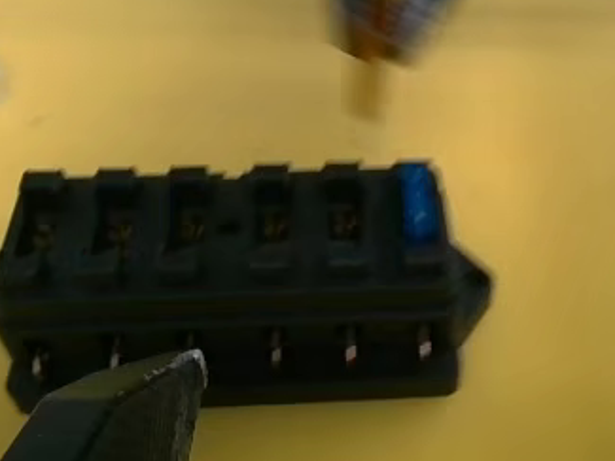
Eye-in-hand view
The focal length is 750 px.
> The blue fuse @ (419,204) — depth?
14.8 cm
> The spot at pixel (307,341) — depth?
14.8 cm
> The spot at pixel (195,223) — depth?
15.8 cm
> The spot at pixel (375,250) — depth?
14.5 cm
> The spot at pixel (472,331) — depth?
16.2 cm
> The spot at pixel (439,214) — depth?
14.8 cm
